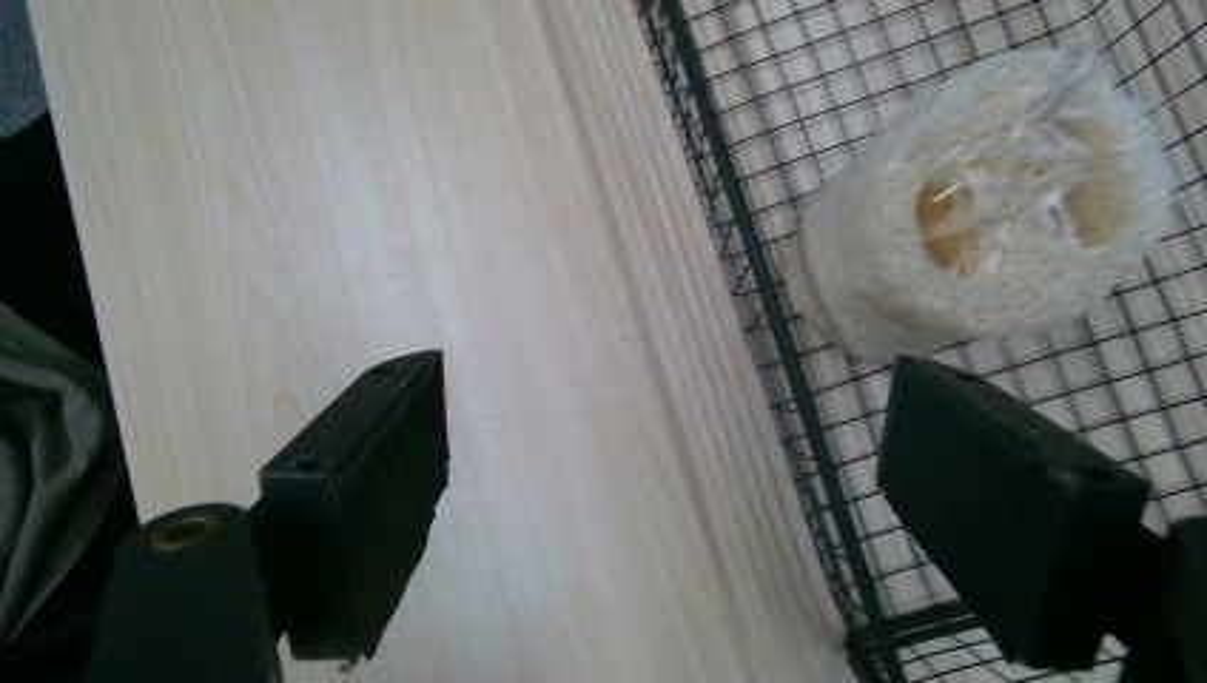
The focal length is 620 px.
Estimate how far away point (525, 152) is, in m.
0.233
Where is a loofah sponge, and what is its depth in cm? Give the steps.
Pixel: (989, 200)
Endpoints: (914, 100), (1044, 331)
Apparent span = √((1044 - 914)² + (331 - 100)²) = 265 px
Physical span ≈ 5.9 cm
Depth = focal length · physical span / apparent span = 620 · 5.9 / 265 = 13.8 cm
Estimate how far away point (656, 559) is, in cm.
21.4
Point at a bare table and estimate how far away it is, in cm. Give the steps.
Pixel: (357, 214)
Endpoints: (120, 410), (720, 278)
Apparent span = √((720 - 120)² + (410 - 278)²) = 614 px
Physical span ≈ 23.8 cm
Depth = focal length · physical span / apparent span = 620 · 23.8 / 614 = 24.0 cm
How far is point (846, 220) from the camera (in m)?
0.151
